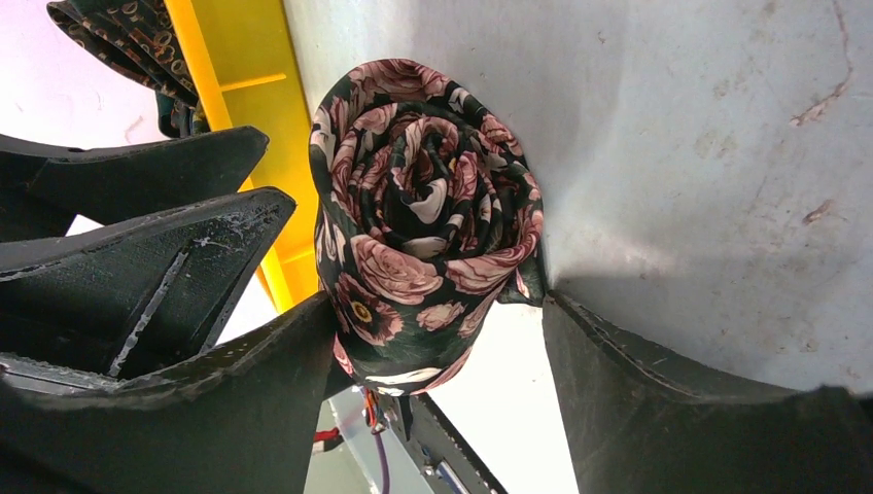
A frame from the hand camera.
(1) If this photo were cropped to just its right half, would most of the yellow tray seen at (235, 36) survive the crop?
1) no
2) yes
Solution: 1)
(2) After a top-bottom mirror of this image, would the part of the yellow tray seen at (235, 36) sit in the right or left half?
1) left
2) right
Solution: 1)
